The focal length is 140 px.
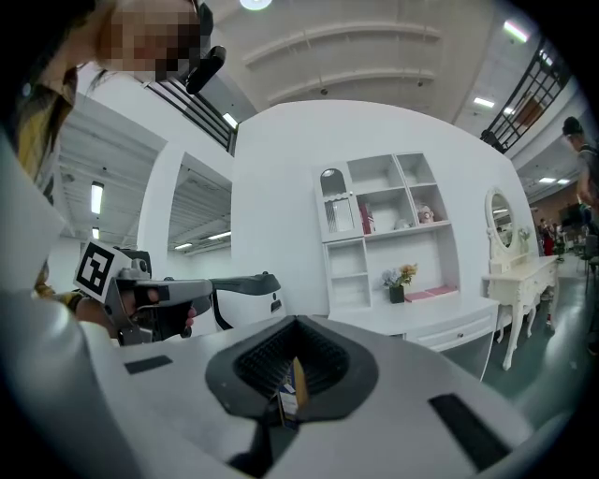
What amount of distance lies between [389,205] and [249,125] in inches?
95.84

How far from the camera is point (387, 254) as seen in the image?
3.470ft

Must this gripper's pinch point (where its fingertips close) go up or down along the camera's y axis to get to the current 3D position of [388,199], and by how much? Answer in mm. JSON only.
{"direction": "up", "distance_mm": 420}

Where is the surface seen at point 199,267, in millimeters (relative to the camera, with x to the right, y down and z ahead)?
(-3788, 918, 4680)

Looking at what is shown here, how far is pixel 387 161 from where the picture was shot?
976 millimetres

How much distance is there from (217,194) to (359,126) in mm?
2289

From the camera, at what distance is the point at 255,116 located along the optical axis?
1895mm

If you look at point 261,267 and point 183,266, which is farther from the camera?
point 183,266

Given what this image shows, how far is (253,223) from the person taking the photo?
1.528 meters

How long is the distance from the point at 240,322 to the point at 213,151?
196.8 cm

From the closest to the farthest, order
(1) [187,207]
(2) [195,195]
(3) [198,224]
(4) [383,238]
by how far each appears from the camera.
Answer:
(4) [383,238] → (2) [195,195] → (1) [187,207] → (3) [198,224]

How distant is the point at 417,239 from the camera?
0.983 m

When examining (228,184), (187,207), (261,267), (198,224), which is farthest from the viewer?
(198,224)

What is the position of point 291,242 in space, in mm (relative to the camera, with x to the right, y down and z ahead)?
(-77, -1, 1343)

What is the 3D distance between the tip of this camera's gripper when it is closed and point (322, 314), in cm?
120.9

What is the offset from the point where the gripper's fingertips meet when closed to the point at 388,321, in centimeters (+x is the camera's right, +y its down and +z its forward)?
(47.0, 35.4, 49.8)

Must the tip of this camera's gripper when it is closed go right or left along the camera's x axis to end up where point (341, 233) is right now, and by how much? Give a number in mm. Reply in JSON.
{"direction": "right", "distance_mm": 296}

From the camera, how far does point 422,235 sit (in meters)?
0.973

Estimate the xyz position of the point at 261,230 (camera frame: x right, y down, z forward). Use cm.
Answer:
(-40.6, -13.2, 147.7)

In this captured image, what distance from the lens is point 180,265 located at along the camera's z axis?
14.822ft

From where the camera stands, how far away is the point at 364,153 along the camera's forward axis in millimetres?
1206

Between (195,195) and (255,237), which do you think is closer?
(255,237)

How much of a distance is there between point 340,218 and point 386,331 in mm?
741

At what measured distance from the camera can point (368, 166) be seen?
3.479ft

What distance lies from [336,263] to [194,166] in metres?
1.911

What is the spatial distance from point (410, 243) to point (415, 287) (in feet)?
1.203

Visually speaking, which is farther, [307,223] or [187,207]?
[187,207]
